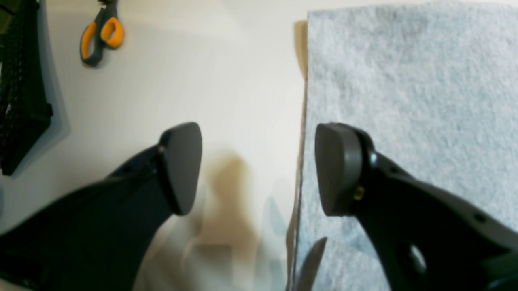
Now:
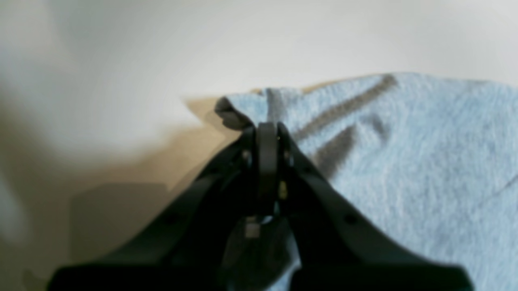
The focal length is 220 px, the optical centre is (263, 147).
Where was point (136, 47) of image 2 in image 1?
[273, 31]
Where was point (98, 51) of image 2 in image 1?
[256, 35]
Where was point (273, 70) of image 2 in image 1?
[346, 26]
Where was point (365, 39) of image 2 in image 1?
out of view
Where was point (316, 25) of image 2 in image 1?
out of view
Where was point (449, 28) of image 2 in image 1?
out of view
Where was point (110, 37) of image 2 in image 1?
[261, 29]
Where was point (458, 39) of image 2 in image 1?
out of view
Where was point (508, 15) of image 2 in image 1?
out of view
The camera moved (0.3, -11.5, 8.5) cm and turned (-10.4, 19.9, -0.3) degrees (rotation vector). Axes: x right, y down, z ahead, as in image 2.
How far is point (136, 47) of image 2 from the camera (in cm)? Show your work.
Match in image 1: (273, 31)
Lens distortion: small
Without the rotation = (273, 31) rotated by (10.4, -19.9, 0.3) degrees = (191, -34)
Disparity in y = -34 - 47 = -81 px
Pixels from centre = -34 - 147 = -181 px
Depth = (focal length * move down - pixels from centre * move ahead) / disparity = (220 * (-11.5) - (-181) * 8.5) / (-81) = (-2530 - (-1538.5)) / (-81) = -991.5 / (-81) = 12.2 cm
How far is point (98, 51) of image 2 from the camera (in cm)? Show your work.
Match in image 1: (256, 35)
Lens distortion: small
Without the rotation = (256, 35) rotated by (10.4, -19.9, 0.3) degrees = (170, -34)
Disparity in y = -34 - 51 = -85 px
Pixels from centre = -34 - 147 = -181 px
Depth = (focal length * move down - pixels from centre * move ahead) / disparity = (220 * (-11.5) - (-181) * 8.5) / (-85) = (-2530 - (-1538.5)) / (-85) = -991.5 / (-85) = 11.7 cm
